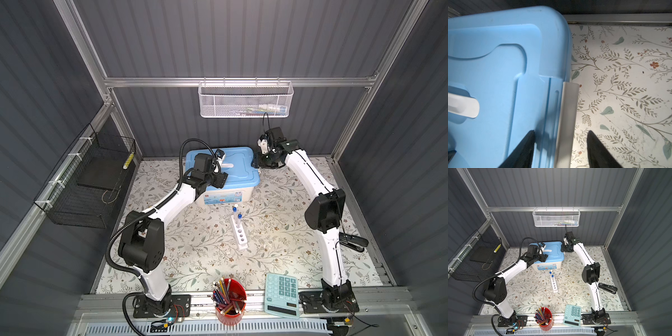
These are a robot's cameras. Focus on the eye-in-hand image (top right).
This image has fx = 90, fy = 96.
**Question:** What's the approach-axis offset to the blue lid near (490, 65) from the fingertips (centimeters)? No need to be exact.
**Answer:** Around 5 cm forward.

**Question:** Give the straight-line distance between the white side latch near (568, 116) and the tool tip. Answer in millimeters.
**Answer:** Estimated at 22 mm.

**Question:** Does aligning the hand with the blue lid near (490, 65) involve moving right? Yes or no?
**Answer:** No.

